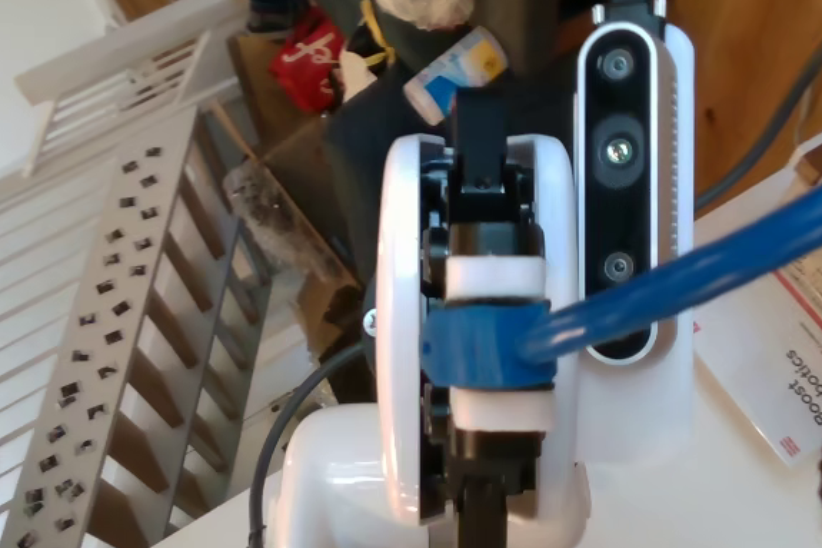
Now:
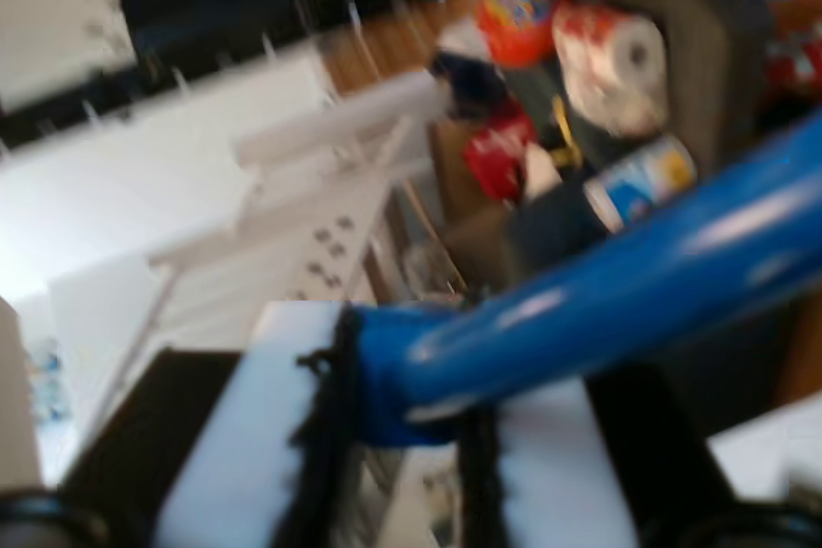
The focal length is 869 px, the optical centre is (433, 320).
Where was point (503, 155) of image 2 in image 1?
[315, 66]
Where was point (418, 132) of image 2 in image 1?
[220, 50]
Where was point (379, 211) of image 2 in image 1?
[189, 137]
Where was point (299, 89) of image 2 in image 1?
[81, 15]
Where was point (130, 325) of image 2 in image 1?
out of view
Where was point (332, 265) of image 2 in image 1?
[146, 198]
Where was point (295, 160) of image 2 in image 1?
[88, 90]
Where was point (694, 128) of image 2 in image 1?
[501, 18]
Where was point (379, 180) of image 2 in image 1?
[185, 105]
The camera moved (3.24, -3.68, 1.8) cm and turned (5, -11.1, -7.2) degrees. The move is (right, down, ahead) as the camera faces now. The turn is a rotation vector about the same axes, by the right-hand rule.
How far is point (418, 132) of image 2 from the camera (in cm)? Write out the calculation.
In image 1: (220, 50)
Lens distortion: small
Without the rotation = (220, 50) rotated by (-5, 11.1, 7.2) degrees = (424, 124)
Disparity in y = 124 - 132 = -8 px, too small to triangulate
Depth ≈ 403.3 cm
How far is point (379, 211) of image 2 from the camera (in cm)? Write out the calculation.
In image 1: (189, 137)
Lens distortion: small
Without the rotation = (189, 137) rotated by (-5, 11.1, 7.2) degrees = (384, 202)
Disparity in y = 202 - 211 = -9 px, too small to triangulate
Depth ≈ 409.6 cm
